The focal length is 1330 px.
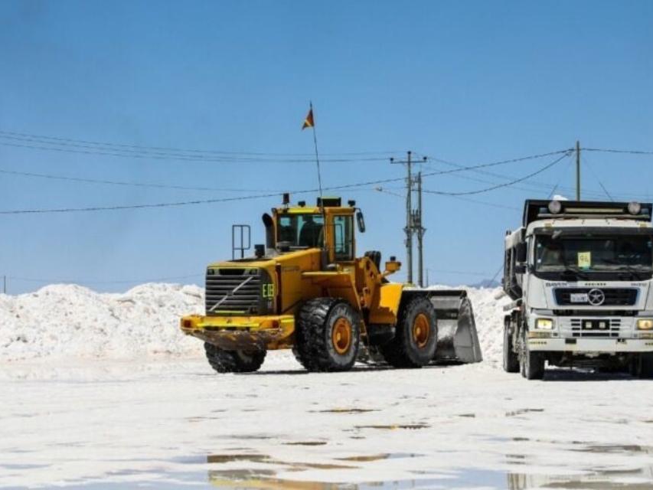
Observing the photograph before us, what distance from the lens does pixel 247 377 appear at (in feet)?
87.8

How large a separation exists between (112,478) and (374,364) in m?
21.9

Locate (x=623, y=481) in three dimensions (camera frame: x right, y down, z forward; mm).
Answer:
(2174, 1735, 9665)

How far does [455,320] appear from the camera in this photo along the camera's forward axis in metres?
31.9

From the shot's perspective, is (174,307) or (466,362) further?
(174,307)

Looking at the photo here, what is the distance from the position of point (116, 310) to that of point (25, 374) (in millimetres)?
17054

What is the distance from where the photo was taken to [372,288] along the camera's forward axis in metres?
29.7

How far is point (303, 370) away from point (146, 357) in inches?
442

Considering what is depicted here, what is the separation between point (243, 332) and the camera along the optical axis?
26.6m

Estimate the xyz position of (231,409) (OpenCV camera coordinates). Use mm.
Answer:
(-1250, 2163, 17546)

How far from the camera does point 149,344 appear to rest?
41.3 meters

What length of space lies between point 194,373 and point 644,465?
62.9 feet

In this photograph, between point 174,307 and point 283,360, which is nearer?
point 283,360

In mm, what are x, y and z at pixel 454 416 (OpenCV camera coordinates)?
(1523, 2048, 15789)

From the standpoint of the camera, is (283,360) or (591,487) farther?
(283,360)

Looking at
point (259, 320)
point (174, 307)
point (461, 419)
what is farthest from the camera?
point (174, 307)

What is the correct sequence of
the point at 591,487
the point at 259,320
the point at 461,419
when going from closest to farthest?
1. the point at 591,487
2. the point at 461,419
3. the point at 259,320

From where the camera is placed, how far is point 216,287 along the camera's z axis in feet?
91.2

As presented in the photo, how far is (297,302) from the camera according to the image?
2811 cm

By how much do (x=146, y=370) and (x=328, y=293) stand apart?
192 inches

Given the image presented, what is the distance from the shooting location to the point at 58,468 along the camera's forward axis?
10.9 m

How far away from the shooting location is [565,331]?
900 inches

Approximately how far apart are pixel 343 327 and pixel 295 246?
2149mm
